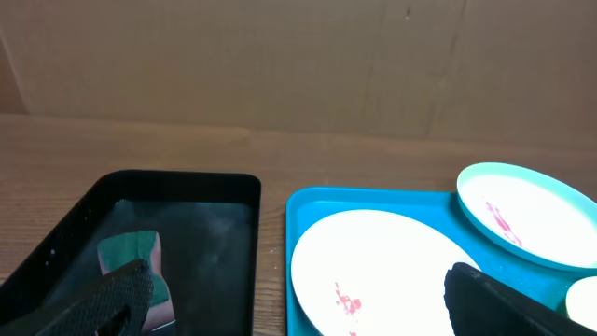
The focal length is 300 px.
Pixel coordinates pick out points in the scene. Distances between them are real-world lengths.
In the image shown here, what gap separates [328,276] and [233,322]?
96 millimetres

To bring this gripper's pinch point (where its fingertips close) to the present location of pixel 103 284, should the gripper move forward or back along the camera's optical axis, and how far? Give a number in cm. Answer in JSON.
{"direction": "back", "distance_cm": 2.2}

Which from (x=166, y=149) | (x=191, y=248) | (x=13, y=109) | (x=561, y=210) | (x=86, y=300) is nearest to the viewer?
(x=86, y=300)

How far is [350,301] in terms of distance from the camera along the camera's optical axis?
275 mm

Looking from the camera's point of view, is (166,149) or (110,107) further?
(110,107)

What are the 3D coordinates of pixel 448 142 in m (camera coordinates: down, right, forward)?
(-0.055, 0.311, 0.636)

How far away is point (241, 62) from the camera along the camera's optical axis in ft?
1.834

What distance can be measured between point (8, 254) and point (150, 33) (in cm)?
40.0

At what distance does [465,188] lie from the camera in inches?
16.46

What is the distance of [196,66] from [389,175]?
39.9 cm

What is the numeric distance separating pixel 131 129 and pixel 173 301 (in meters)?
0.411

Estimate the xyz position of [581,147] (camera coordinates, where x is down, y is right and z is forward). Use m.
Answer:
(-0.048, 0.627, 0.668)

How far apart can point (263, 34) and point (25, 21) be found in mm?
406

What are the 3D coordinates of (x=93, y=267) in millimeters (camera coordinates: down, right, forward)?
(94, -197, 286)

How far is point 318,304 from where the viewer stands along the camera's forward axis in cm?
25.8

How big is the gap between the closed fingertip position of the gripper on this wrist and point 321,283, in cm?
20.2

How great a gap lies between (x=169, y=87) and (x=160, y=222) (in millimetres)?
331

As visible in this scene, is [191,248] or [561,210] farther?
[561,210]

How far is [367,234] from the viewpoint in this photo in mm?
340

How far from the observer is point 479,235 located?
0.372 meters

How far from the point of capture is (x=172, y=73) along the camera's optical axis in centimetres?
56.4

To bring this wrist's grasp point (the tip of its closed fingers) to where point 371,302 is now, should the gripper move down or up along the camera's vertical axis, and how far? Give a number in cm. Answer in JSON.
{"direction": "down", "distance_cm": 8.9}

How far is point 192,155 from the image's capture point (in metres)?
0.498

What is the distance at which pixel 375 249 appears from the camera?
330 mm

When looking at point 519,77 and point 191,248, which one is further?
point 519,77

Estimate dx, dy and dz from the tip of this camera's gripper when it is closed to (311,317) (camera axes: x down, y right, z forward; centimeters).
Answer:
(8.2, 0.9, 14.0)

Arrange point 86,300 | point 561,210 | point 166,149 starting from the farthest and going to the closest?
point 166,149, point 561,210, point 86,300
